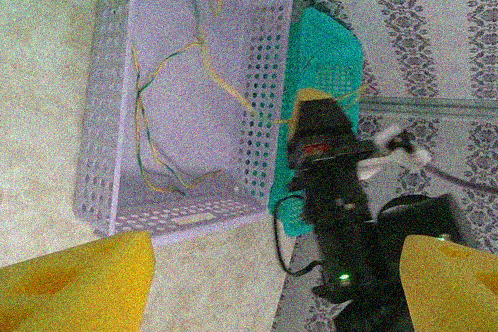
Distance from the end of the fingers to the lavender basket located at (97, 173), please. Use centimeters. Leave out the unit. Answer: 28.5
